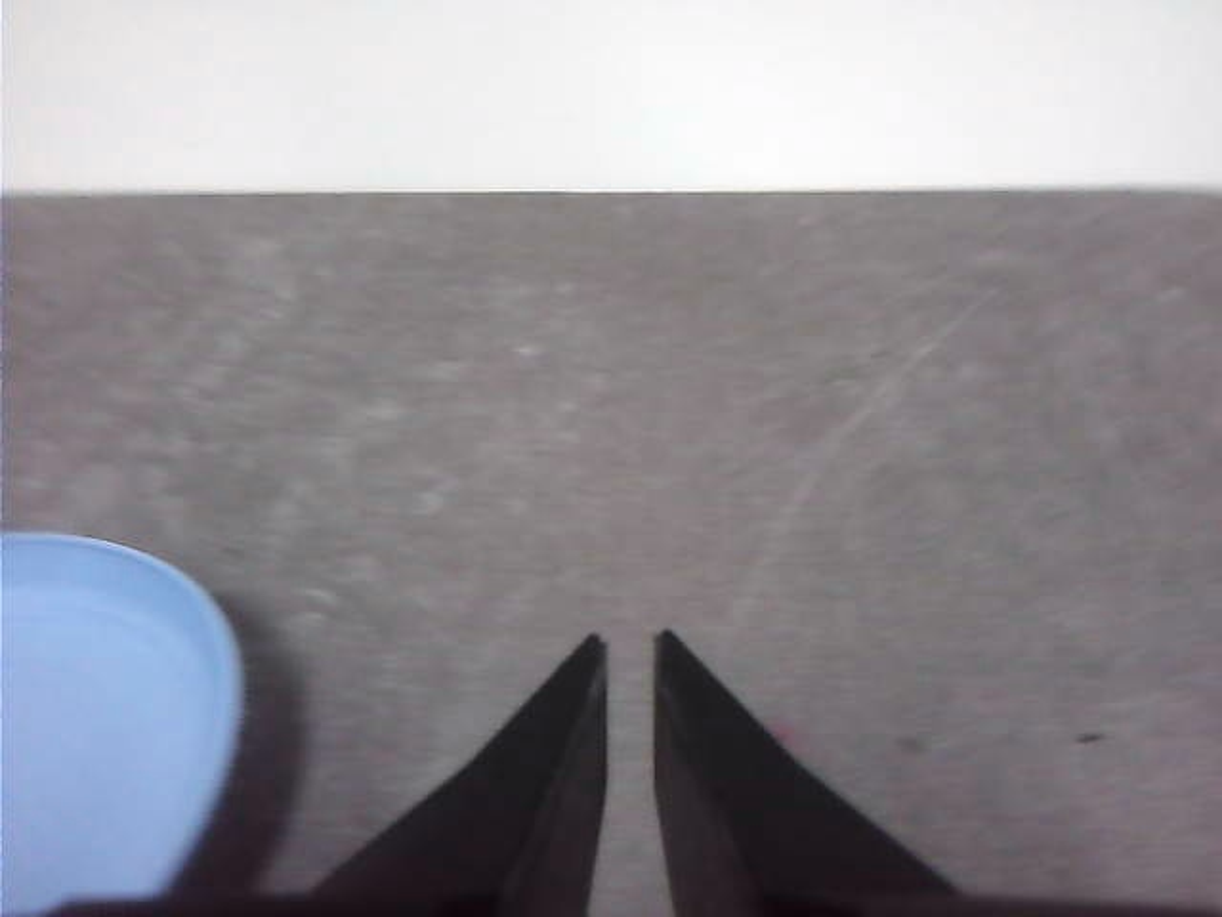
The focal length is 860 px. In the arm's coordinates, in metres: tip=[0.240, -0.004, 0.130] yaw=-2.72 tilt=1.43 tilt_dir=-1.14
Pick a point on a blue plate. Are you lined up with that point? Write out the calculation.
Blue plate: pixel (96, 726)
Spot straight below the gripper: below the picture
Offset right in the picture ≈ -0.161 m
Offset up in the picture ≈ 0.085 m
Picture right, in the arm's axes = (cos(yaw), sin(yaw)) = (cos(-2.72), sin(-2.72)) = (-0.912, -0.409)
Picture up, in the arm's axes = (-sin(yaw), cos(yaw)) = (0.409, -0.912)
Move = offset right × picture right + offset up × picture up = -0.161 × (-0.912, -0.409) + 0.085 × (0.409, -0.912) = (0.182, -0.012) m
Target = tip + move = (0.240, -0.004) + (0.182, -0.012) = (0.422, -0.016) m
Length of the move = √(0.182² + (-0.012)²) = 0.182 m
Lined up (within 0.02 m)? 0.182 ≥ 0.02, so no
